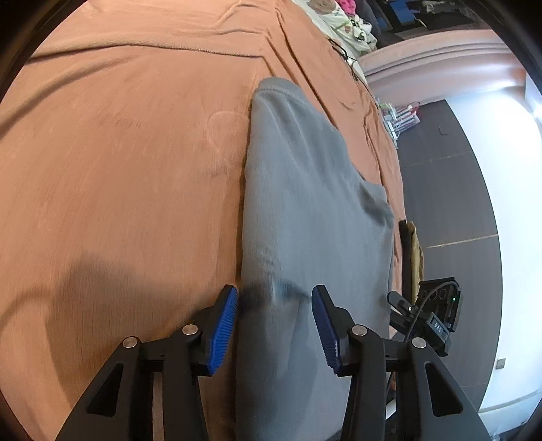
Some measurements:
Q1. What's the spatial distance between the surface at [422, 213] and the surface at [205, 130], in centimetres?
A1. 172.8

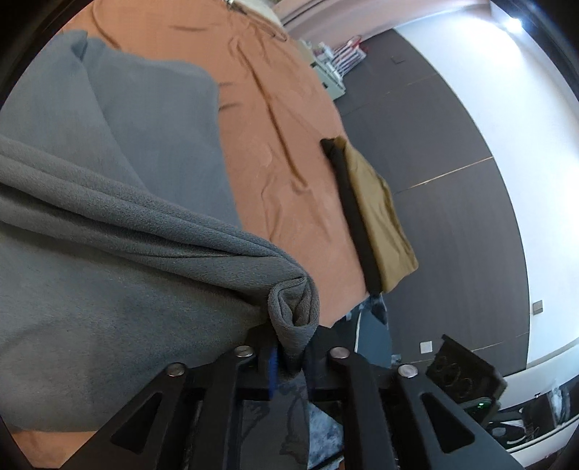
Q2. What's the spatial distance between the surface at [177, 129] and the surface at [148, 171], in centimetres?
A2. 5.3

